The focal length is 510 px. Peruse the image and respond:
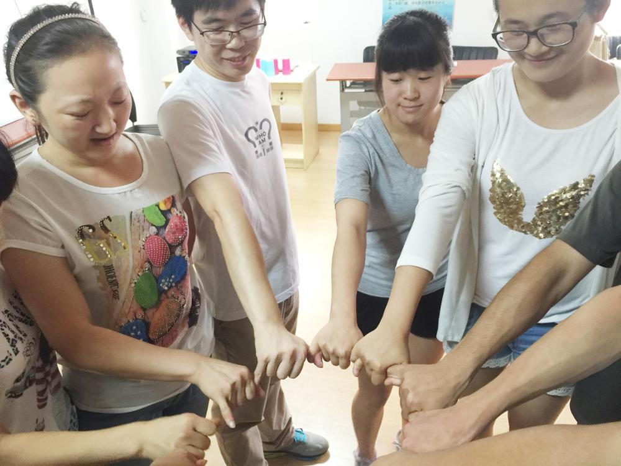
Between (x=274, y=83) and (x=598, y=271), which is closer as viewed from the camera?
(x=598, y=271)

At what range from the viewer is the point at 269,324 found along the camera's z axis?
1.09 meters

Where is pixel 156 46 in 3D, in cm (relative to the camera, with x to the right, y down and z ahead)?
(-145, -176, 477)

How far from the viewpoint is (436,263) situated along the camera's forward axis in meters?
1.09

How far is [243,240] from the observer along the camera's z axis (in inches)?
44.0

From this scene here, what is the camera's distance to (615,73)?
1.00 m

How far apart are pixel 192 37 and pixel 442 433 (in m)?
1.07

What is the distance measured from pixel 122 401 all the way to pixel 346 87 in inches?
148

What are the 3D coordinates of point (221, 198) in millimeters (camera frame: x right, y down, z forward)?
(-197, -76, 1120)

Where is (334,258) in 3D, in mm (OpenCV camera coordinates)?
(59, 64, 1250)

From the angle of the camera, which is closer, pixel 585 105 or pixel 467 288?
pixel 585 105

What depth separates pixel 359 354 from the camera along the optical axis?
1.08 m

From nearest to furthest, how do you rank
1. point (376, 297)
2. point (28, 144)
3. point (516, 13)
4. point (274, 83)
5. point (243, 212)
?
point (516, 13), point (243, 212), point (376, 297), point (28, 144), point (274, 83)

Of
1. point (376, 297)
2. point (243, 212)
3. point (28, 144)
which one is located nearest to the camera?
point (243, 212)

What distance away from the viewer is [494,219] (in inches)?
44.1

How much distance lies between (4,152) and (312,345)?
2.34ft

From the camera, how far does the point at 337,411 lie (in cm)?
210

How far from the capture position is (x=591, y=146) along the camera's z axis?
100 cm

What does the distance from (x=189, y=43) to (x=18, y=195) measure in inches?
188

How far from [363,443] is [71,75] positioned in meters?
1.48

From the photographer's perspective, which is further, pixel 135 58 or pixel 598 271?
pixel 135 58

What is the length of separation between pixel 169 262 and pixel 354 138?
22.5 inches

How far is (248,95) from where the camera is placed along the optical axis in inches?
53.4
